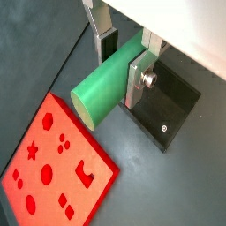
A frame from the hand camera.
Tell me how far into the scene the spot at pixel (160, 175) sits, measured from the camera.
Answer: 28.3 centimeters
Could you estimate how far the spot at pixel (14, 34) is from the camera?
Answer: 35.6 centimeters
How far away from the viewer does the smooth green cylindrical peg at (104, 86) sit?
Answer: 12.5 centimeters
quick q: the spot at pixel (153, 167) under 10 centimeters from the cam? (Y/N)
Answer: N
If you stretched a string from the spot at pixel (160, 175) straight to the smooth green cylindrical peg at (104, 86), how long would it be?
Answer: 22.2 centimeters
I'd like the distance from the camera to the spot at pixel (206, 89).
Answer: 27.6 centimeters
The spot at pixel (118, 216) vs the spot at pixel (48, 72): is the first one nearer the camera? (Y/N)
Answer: Y
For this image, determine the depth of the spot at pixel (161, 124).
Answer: 29.0 centimeters
